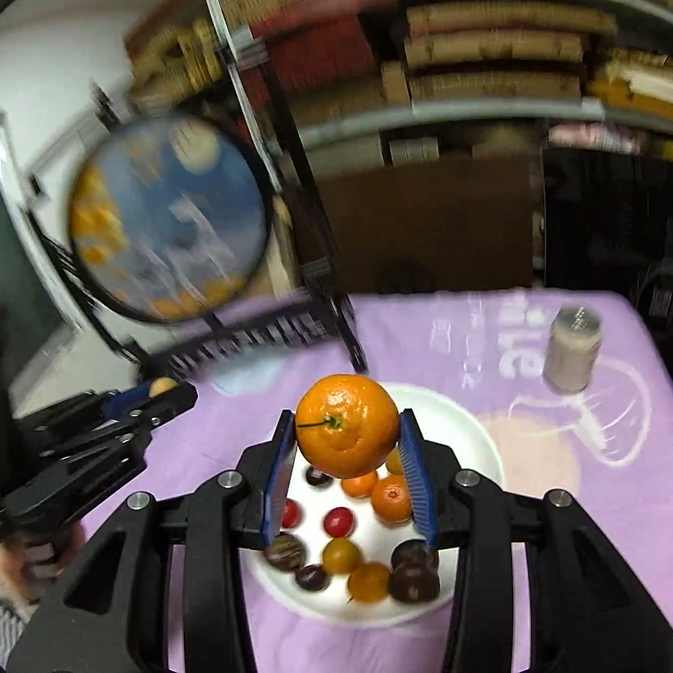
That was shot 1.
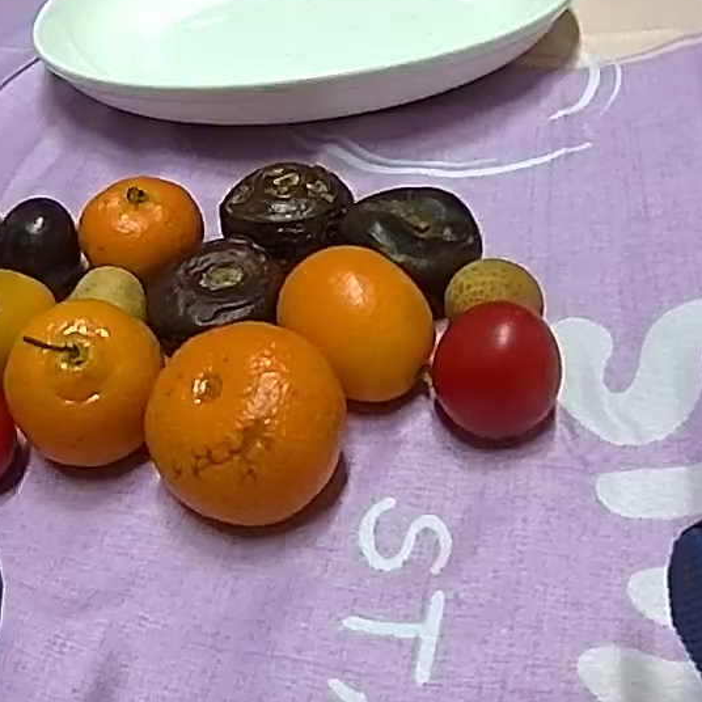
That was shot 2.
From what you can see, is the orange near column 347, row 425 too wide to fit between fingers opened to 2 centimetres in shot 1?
yes

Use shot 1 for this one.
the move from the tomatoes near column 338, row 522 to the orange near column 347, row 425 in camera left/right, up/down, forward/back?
right 0.9 centimetres, up 13.6 centimetres and back 14.6 centimetres

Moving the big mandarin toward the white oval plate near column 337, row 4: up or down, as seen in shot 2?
up

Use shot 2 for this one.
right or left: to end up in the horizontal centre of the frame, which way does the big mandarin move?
right

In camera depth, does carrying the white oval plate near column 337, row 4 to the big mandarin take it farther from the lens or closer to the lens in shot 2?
closer

